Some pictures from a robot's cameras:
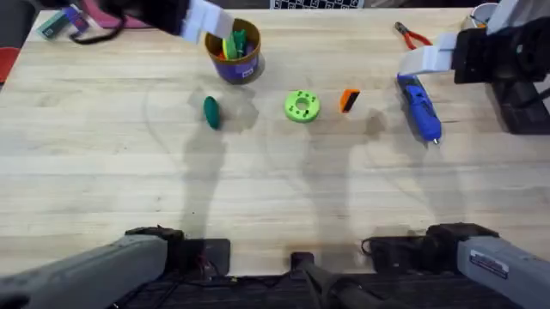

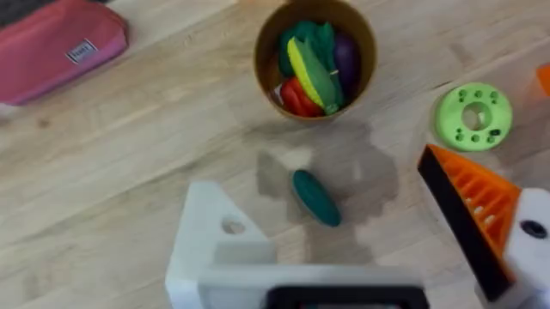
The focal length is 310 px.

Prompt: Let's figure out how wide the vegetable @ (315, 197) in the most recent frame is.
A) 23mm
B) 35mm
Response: B)

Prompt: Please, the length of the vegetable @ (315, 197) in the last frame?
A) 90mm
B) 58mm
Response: A)

